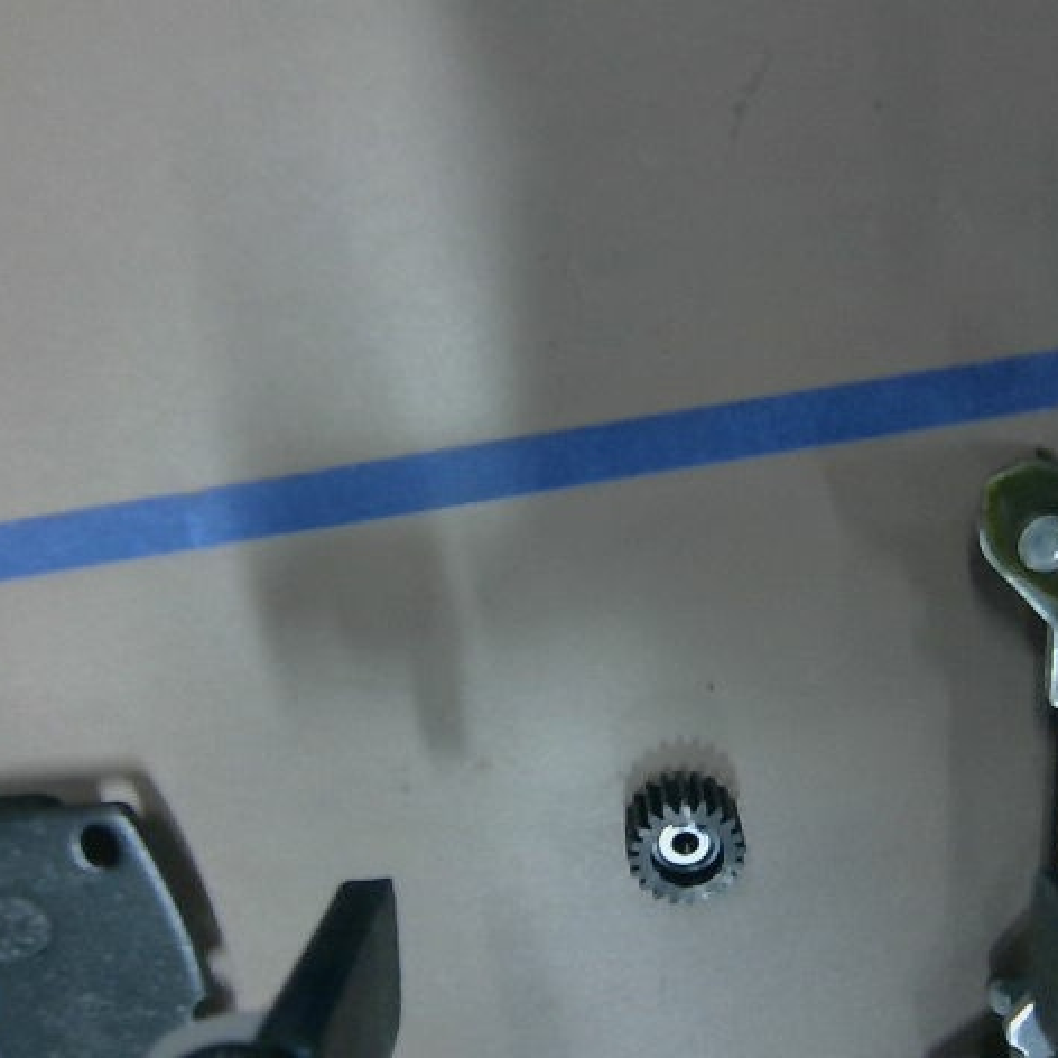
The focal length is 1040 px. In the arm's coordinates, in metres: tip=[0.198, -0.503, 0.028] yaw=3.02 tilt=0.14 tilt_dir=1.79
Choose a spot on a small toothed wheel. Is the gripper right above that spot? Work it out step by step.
Small toothed wheel: at (682, 823)
Spot straight below the gripper: (688, 803)
Gap right in the image ≈ -0.002 m
Gap up in the image ≈ -0.003 m
Image right, in the arm's axes = (cos(yaw), sin(yaw)) = (cos(3.02), sin(3.02)) = (-0.993, 0.121)
Image up, in the arm's axes = (-sin(yaw), cos(yaw)) = (-0.121, -0.993)
Move = gap right * image right + gap up * image up = -0.002 * (-0.993, 0.121) + (-0.003) * (-0.121, -0.993) = (0.002, 0.003) m
Target = tip + move = (0.198, -0.503) + (0.002, 0.003) = (0.200, -0.500) m
Length of the move = sqrt(0.002^2 + 0.003^2) = 0.004 m
Lined up (within 0.02 m)? 0.004 < 0.02, so yes
